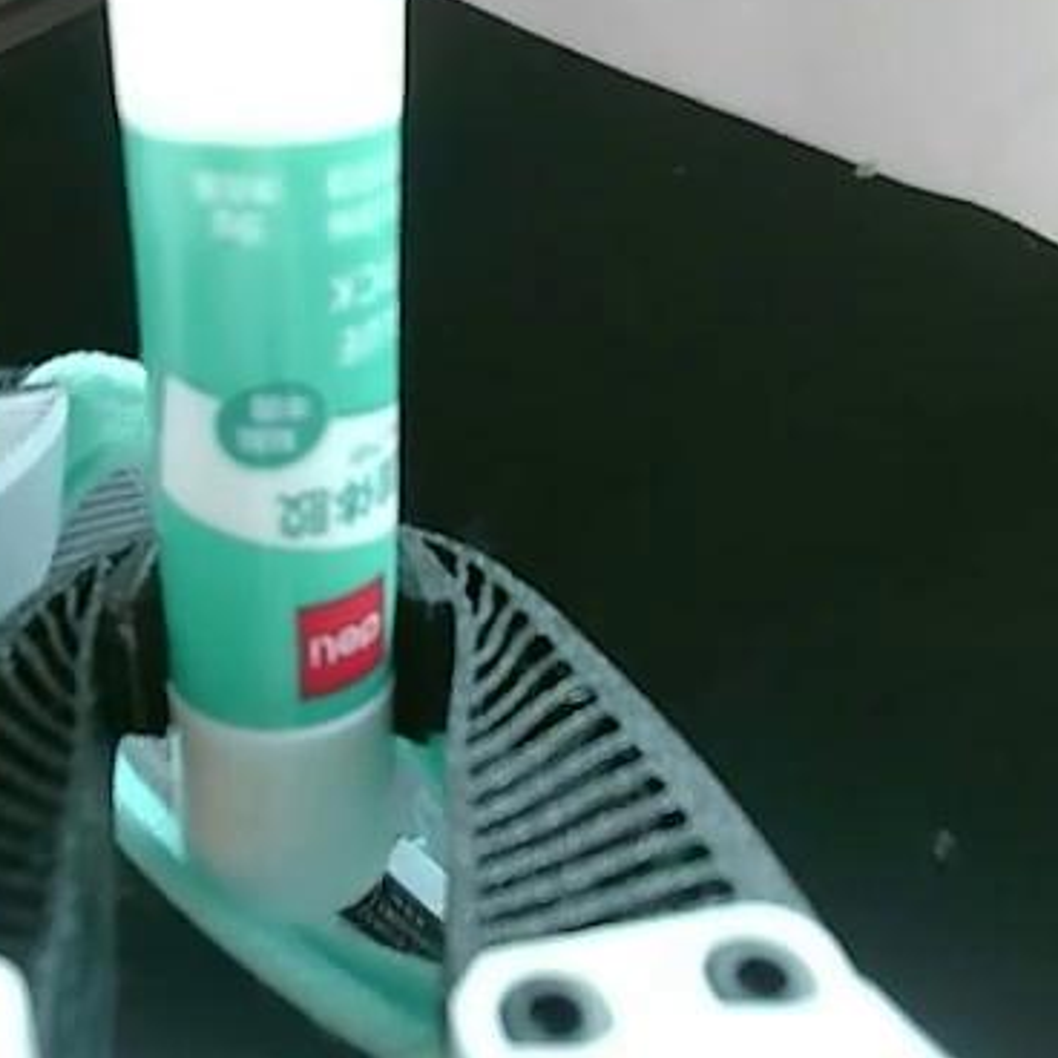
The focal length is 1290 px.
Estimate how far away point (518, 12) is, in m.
0.636
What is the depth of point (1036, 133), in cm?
46.0
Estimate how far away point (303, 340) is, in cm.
10.5
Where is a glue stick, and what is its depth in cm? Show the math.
Position in the image: (268, 343)
Edges: (150, 416), (398, 416)
Size in pixels = 398 - 150 = 248 px
Real size ~ 2.2 cm
Distance = focal length * real size / size in pixels = 1290 * 2.2 / 248 = 11.4 cm
